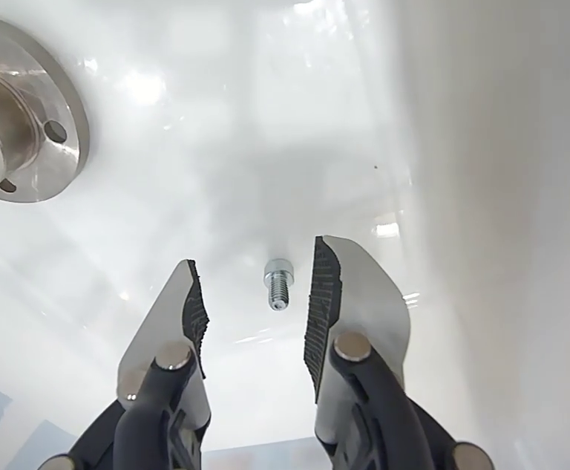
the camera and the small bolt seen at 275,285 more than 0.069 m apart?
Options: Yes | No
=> Yes
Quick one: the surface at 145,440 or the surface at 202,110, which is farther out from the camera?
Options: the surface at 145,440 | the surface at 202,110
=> the surface at 202,110
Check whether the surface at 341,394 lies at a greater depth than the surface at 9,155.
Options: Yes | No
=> No
